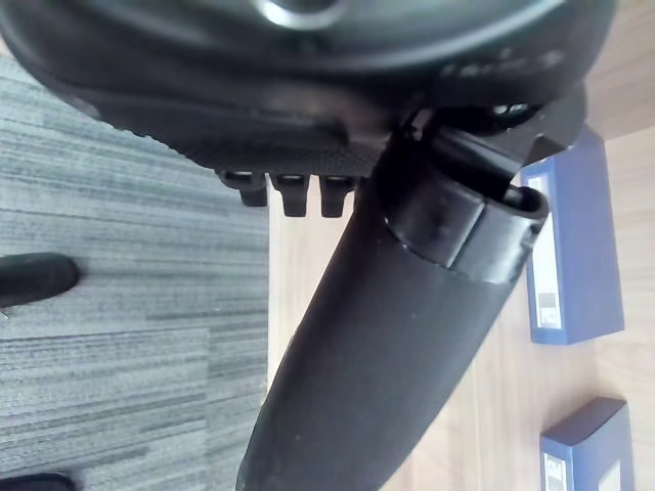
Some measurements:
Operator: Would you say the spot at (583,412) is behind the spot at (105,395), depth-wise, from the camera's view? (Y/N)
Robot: N.
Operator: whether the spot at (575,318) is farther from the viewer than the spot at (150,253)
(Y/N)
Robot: N.
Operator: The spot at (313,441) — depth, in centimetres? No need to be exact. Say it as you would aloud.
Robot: Six centimetres.
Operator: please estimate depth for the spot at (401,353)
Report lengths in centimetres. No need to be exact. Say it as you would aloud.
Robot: Five centimetres.
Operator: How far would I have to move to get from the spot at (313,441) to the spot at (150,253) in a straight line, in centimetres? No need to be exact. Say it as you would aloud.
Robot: Fifty-eight centimetres.
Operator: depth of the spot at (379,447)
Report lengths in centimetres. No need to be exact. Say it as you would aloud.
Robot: Six centimetres.
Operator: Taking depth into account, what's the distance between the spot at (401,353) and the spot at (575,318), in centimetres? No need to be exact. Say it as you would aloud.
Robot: Forty centimetres.
